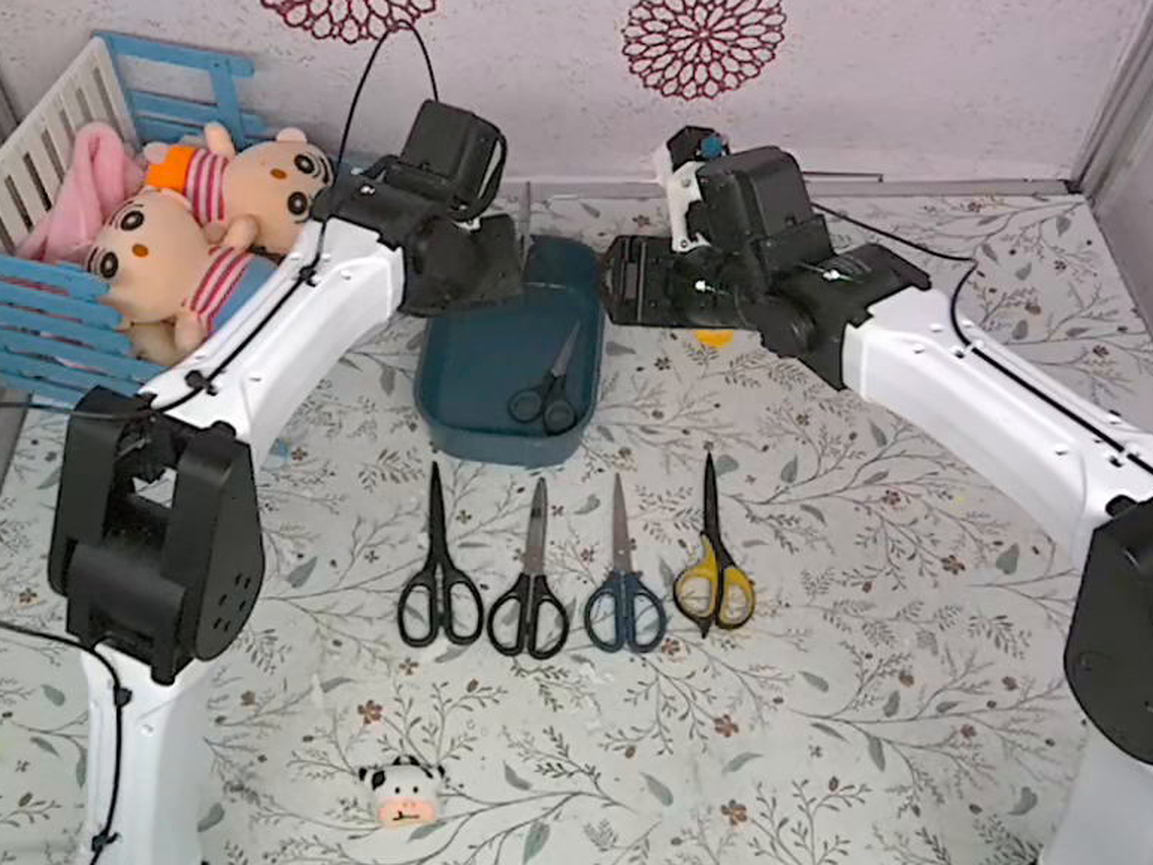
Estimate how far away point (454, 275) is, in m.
0.797
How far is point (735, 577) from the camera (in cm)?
94.2
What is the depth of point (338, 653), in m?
0.908
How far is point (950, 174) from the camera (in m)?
1.282
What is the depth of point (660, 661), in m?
0.901
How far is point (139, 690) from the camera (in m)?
0.573
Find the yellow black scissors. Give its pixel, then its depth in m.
(711, 589), 0.936 m
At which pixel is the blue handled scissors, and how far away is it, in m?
(626, 608), 0.928 m
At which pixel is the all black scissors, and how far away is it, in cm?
(439, 599), 93.1 cm
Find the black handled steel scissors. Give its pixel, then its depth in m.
(530, 614), 0.925 m
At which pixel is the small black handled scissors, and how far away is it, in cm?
(557, 414), 104.8 cm
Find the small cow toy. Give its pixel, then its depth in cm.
(406, 792), 81.5 cm
